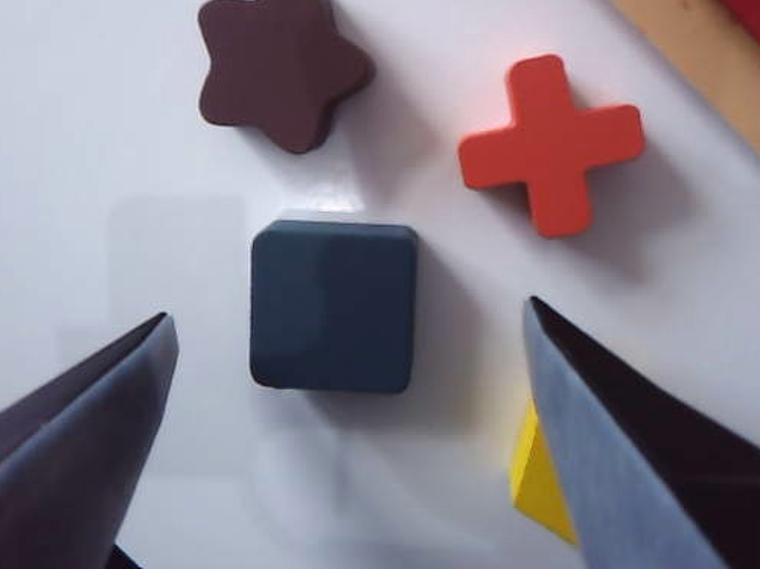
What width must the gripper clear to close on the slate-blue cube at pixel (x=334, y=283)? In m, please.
0.034m
